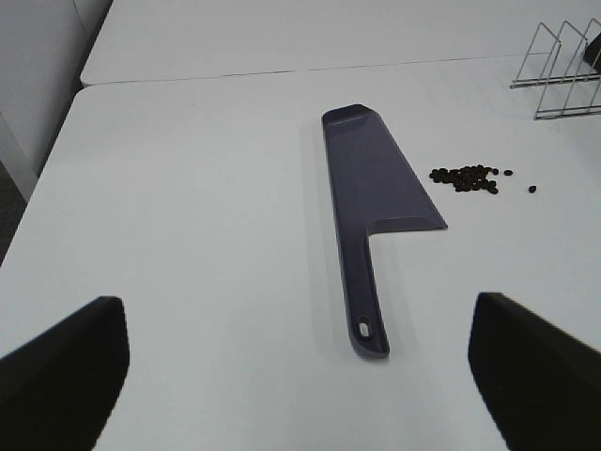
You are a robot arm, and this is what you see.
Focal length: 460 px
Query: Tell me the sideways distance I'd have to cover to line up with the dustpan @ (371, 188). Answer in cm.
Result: Right: 9 cm
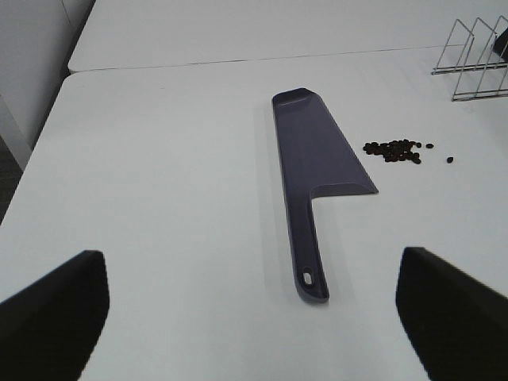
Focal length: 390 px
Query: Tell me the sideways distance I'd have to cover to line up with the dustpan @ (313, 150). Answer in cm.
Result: Right: 9 cm
